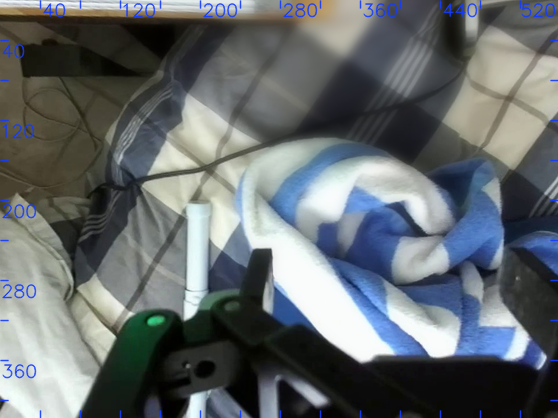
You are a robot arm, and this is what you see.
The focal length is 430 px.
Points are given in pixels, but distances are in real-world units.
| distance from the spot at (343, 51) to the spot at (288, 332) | 19.9 in |
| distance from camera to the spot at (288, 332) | 3.8 in |
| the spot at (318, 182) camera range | 18.0 in |
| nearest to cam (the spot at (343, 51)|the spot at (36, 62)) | The spot at (343, 51) |
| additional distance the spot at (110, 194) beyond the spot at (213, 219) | 4.2 in |
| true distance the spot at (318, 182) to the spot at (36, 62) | 37.4 in |
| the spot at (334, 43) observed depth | 21.2 in |
